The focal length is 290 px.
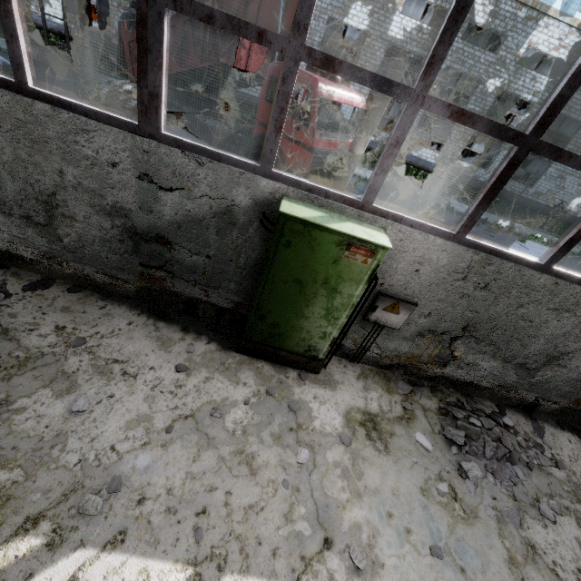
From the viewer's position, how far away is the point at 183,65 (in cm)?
957

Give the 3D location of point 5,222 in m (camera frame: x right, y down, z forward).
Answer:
(-4.04, -0.96, 4.12)

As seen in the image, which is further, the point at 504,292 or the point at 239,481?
the point at 504,292

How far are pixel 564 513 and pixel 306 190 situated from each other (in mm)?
5876

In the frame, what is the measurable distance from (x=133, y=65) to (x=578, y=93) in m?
29.3

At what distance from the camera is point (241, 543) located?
9.49ft

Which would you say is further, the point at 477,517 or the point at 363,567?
the point at 477,517

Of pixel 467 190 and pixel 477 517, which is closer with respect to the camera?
pixel 477 517

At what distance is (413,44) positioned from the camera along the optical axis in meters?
20.3

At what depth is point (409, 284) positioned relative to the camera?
418 centimetres

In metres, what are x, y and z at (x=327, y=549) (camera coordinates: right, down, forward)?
(0.39, 2.73, 3.06)

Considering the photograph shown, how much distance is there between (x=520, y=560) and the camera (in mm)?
3547

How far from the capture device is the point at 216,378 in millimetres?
4191

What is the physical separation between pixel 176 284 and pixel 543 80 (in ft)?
97.8

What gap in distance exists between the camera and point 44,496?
107 inches

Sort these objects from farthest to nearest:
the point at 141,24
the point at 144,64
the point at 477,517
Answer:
the point at 477,517, the point at 144,64, the point at 141,24

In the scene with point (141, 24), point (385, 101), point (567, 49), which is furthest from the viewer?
point (567, 49)

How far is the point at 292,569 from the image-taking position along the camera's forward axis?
2.86 metres

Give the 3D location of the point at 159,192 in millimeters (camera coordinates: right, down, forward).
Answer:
(-1657, -1244, 3670)

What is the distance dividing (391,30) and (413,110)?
24008mm

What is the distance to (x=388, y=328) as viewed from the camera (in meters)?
4.72

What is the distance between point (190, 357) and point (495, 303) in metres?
4.57

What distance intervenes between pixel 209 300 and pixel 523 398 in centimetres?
606
